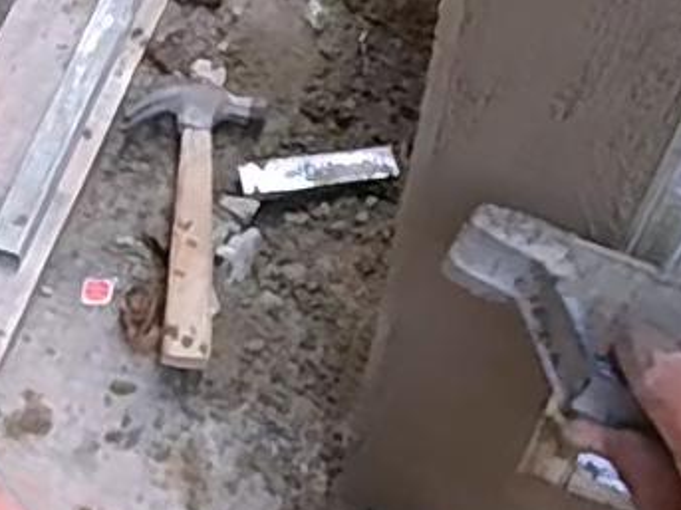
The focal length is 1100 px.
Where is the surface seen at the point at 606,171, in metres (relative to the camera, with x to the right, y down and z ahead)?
(0.116, -0.037, 0.489)

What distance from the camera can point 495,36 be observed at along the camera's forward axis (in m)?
0.459

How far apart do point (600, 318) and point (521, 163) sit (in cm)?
7.8

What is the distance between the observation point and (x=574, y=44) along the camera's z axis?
0.447 meters

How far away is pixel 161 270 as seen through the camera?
0.882 m

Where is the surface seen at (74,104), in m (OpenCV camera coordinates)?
(-0.227, -0.129, 0.924)

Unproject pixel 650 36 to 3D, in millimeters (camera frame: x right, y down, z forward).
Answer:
(120, -85, 430)

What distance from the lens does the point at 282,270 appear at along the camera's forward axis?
91.0 centimetres

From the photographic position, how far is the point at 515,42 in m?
0.458

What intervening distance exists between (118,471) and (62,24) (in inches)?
15.95

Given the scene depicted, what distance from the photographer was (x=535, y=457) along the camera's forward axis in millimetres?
685

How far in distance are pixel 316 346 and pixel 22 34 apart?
391mm

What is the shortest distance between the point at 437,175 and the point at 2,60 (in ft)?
1.843

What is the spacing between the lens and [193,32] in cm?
98.0

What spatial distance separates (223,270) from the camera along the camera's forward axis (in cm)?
89.9

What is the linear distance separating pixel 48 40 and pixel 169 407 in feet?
1.156

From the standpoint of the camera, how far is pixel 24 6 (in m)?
0.978

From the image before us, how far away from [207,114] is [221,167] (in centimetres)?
4.8
